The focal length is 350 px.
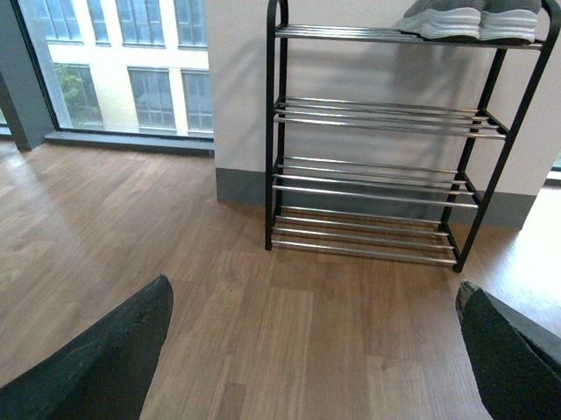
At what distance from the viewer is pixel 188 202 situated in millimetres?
1126

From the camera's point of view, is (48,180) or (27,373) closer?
(27,373)

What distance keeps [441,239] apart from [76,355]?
103.7cm

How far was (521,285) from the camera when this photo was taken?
0.823m

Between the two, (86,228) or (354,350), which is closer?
(354,350)

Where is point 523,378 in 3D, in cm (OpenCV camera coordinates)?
(5.1, 3.5, 7.3)

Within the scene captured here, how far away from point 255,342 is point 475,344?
630 millimetres

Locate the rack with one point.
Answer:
(377, 175)

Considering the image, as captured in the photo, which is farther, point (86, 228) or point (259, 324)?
point (86, 228)

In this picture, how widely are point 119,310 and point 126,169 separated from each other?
138.0cm

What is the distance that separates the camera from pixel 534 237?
999 mm

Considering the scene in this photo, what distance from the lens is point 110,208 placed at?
108.4 cm

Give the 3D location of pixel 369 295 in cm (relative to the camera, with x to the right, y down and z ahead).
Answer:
(20.1, 18.1, 78.7)

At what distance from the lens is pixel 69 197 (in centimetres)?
113.9

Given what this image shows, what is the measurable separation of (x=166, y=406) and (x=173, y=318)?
7.26 inches

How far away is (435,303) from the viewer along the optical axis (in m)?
0.771

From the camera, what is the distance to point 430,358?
65.2cm

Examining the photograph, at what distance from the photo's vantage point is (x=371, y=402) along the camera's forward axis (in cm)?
57.9
